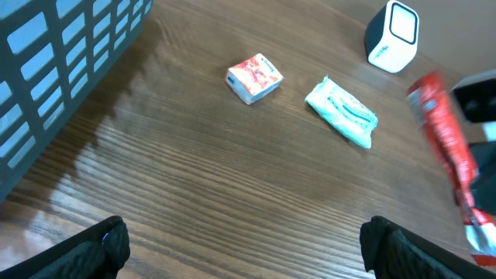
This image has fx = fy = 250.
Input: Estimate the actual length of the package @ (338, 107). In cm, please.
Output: 11.1 cm
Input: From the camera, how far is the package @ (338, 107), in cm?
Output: 38.6 cm
